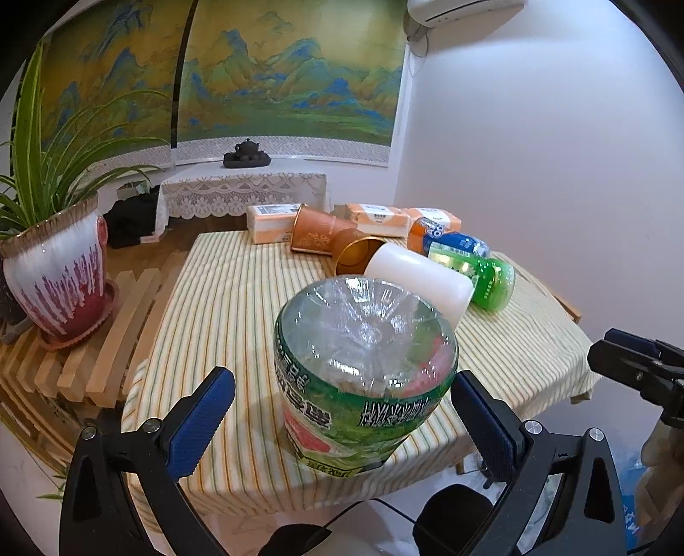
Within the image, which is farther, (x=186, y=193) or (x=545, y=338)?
(x=186, y=193)

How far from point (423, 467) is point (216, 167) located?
4.527ft

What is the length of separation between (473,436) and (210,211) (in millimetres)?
1146

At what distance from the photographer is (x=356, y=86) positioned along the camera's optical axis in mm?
1384

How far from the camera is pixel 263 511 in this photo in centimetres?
13.6

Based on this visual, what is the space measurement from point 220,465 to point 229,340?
120mm

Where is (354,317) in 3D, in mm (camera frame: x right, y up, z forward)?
(5, -11, 118)

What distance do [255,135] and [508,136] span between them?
146.0cm

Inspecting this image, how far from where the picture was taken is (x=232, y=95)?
1204mm

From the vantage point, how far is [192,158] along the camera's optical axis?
134.4 cm

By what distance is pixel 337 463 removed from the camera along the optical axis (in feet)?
0.399

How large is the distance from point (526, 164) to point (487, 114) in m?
0.370

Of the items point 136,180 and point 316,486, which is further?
point 136,180

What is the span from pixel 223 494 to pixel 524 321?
387 millimetres

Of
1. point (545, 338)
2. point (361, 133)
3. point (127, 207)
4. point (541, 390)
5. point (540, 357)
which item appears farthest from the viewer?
point (361, 133)

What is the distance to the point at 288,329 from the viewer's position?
0.342 ft

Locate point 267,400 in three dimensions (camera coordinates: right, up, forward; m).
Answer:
(-0.057, -0.081, 0.179)

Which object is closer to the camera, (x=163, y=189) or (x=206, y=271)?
(x=206, y=271)

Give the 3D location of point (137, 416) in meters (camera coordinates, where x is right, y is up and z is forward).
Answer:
(-0.155, -0.093, 0.135)

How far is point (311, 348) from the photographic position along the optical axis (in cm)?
9.9

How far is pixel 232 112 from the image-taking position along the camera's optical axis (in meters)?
1.272

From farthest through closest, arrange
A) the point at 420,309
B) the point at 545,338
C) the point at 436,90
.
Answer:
the point at 436,90 → the point at 545,338 → the point at 420,309

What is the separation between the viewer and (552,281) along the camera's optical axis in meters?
0.793
